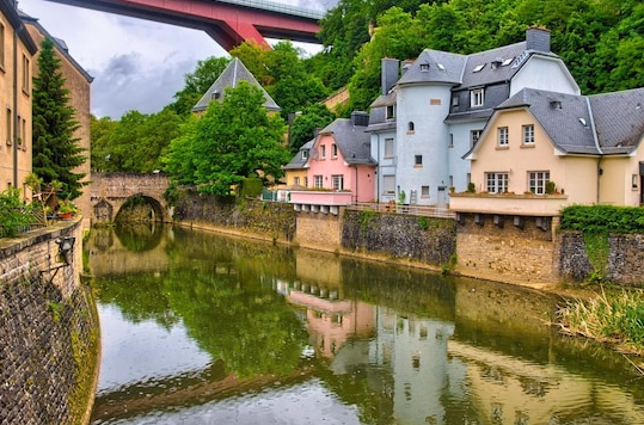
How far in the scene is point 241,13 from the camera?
69.4 m

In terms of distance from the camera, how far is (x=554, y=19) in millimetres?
40906

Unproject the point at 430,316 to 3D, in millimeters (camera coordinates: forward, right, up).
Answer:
(21394, 3640, -3503)

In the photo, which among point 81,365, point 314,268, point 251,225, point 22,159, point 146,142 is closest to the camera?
point 81,365

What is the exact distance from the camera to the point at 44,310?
1142cm

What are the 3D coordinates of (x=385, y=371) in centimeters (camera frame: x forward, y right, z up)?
(1585, 157, -396)

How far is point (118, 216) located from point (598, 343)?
52.2 metres

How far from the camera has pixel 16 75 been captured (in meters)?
18.4

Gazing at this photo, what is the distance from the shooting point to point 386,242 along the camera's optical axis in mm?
32320

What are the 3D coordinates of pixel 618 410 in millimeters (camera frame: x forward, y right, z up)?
(13302, 6095, -4068)

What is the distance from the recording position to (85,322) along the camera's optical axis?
52.9 feet

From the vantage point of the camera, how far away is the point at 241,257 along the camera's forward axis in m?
36.3

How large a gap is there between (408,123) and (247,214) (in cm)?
1646

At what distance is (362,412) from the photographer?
526 inches

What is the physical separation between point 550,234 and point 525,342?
742cm

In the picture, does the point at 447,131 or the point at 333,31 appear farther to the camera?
the point at 333,31

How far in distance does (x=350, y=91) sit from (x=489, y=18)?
12233mm

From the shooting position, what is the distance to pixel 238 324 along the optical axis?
67.9 ft

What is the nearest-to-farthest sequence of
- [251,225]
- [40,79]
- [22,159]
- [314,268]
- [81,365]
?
1. [81,365]
2. [22,159]
3. [40,79]
4. [314,268]
5. [251,225]

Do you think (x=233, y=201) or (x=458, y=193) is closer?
(x=458, y=193)

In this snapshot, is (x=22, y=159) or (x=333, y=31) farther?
(x=333, y=31)

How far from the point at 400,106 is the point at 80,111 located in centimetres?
1857

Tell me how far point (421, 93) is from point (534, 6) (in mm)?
13794
